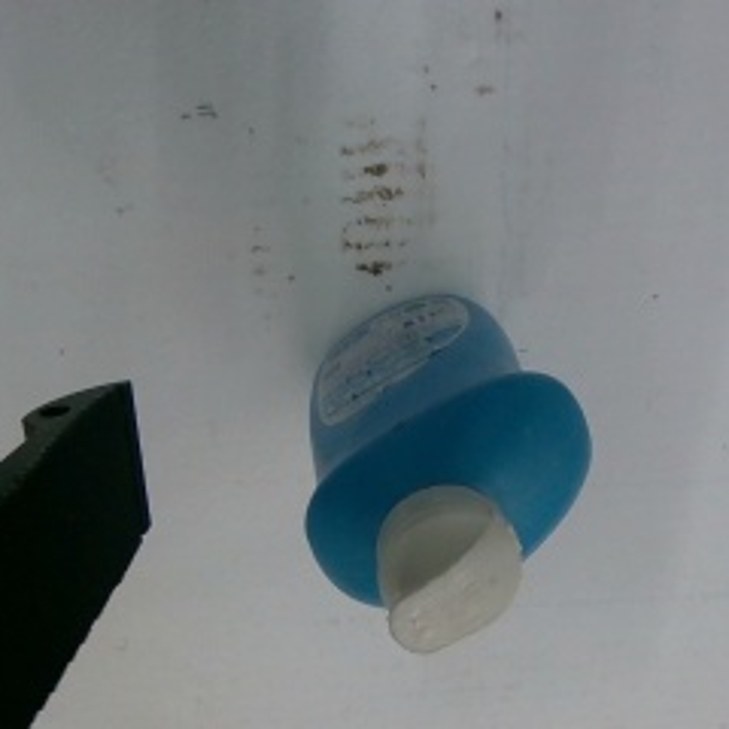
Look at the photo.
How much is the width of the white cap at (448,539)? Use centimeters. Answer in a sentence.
To fit around the white cap at (448,539), the fingers should spread 3.2 cm.
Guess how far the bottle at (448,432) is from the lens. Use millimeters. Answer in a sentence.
Seen from the camera, the bottle at (448,432) lies at a depth of 168 mm.
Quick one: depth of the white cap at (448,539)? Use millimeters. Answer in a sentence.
In camera coordinates, the white cap at (448,539) has a depth of 142 mm.
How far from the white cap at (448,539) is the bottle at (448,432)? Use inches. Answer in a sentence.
The actual distance between the bottle at (448,432) and the white cap at (448,539) is close to 1.3 in.
